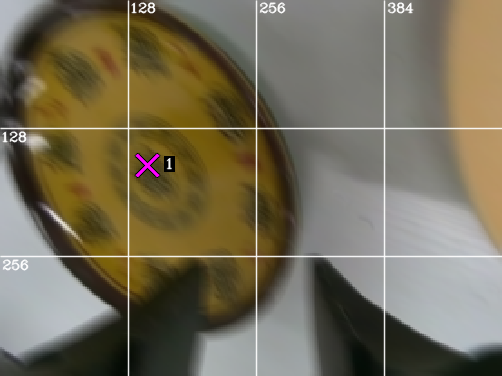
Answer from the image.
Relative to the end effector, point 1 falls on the left.
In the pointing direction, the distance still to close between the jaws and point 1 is six centimetres.
